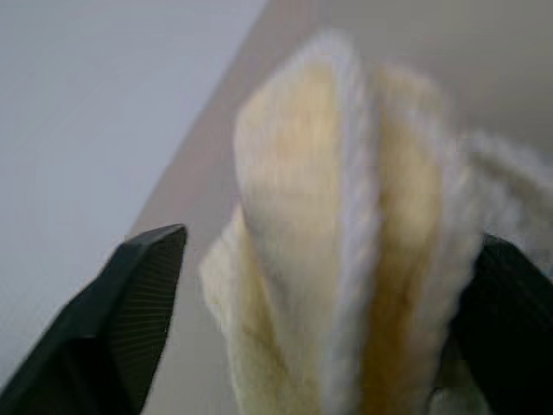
Operator: I'm wondering how far the surface at (104, 283) is from the surface at (314, 246).
Robot: From the surface at (314, 246) to the surface at (104, 283) it is 1.7 in.
Operator: The surface at (278, 347) or the surface at (448, 190): which one is nearer the camera?
Robot: Of the surface at (278, 347) and the surface at (448, 190), the camera is closer to the surface at (448, 190).
Operator: depth of the surface at (392, 312)
Robot: The camera is separated from the surface at (392, 312) by 2.6 in.
Operator: Taking depth into account, what's the distance between the surface at (278, 347) and the surface at (422, 175)?
Robot: A straight line from the surface at (278, 347) to the surface at (422, 175) would be 2.1 in long.
Operator: In this picture, how far from the camera is the surface at (314, 246)?
Robot: The distance between the lens and the surface at (314, 246) is 2.8 in.
Operator: The surface at (306, 388) — depth?
Robot: Relative to the camera, the surface at (306, 388) sits at a depth of 2.9 in.
Operator: From the camera, how far is the surface at (422, 175)?
Robot: Along the camera's viewing axis, the surface at (422, 175) is 2.6 in out.
